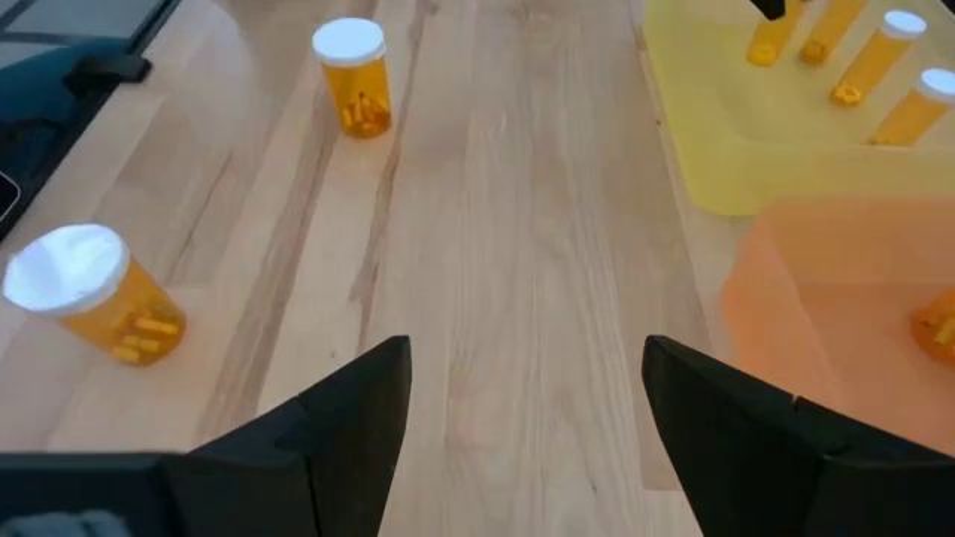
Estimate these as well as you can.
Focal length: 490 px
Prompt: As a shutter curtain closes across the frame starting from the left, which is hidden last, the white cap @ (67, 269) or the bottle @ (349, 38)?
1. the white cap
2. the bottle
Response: 2

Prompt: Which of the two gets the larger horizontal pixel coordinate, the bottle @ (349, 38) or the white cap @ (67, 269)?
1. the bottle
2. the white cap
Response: 1

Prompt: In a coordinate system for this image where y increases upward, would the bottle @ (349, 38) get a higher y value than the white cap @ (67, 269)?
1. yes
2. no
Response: 1

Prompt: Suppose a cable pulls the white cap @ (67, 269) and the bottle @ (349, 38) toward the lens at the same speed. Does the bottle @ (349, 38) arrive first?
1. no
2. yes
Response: 1

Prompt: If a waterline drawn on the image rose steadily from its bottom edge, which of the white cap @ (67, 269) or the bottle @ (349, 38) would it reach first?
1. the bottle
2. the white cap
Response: 2

